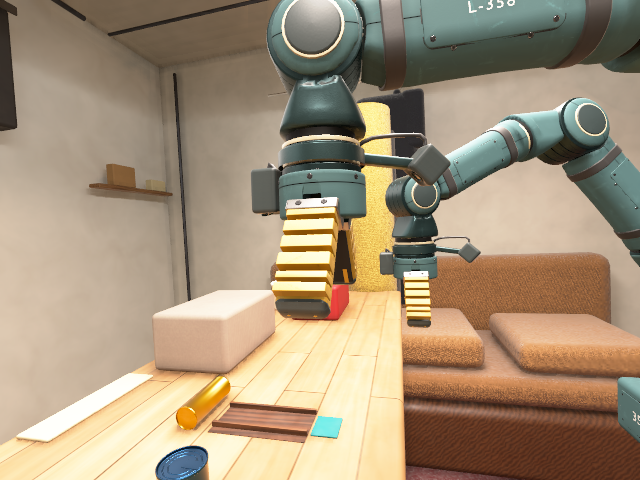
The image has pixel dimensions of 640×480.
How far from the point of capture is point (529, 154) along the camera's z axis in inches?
22.56

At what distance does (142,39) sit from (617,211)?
3.430 meters

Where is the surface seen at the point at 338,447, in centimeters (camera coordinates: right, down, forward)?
(3.1, 35.2, 55.4)

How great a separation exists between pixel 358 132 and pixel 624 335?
7.527 feet

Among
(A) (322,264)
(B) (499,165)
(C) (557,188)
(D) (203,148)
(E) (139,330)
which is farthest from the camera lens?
(D) (203,148)

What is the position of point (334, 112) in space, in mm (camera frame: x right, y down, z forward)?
(10, -90, 231)

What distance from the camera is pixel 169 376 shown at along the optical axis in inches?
34.04

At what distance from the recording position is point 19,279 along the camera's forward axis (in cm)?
200.4

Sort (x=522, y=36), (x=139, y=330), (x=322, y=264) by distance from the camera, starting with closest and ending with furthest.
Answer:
1. (x=322, y=264)
2. (x=522, y=36)
3. (x=139, y=330)

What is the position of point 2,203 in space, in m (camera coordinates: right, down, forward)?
(-1.881, -0.216, 1.933)

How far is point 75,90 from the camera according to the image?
240.5cm

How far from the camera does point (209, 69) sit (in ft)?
10.302

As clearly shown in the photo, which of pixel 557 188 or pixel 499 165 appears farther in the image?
pixel 557 188

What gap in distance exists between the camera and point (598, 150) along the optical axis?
565mm

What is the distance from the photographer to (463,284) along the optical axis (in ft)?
8.046

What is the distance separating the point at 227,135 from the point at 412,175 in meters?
3.169

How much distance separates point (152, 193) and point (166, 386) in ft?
8.162

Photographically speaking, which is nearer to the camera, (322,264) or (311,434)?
(322,264)

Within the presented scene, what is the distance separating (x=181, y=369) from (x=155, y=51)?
10.331ft

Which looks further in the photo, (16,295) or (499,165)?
(16,295)

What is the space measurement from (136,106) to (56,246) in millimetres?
1466

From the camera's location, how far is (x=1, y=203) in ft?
6.326

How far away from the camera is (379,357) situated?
0.921m
